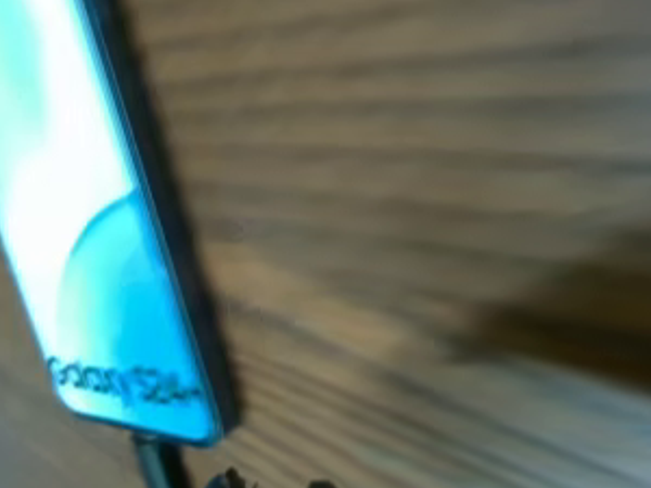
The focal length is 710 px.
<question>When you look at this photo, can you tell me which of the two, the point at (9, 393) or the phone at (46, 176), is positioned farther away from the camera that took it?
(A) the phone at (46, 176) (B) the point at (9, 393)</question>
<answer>(B) the point at (9, 393)</answer>
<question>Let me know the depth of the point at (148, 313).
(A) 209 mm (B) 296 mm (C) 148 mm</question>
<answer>(C) 148 mm</answer>
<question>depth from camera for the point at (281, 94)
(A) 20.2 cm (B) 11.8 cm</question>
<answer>(B) 11.8 cm</answer>
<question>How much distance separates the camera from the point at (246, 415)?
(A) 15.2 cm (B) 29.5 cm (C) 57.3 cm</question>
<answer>(A) 15.2 cm</answer>
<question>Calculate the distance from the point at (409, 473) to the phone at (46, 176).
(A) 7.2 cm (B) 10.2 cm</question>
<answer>(B) 10.2 cm</answer>
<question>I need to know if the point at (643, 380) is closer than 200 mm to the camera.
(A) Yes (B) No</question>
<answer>(A) Yes</answer>
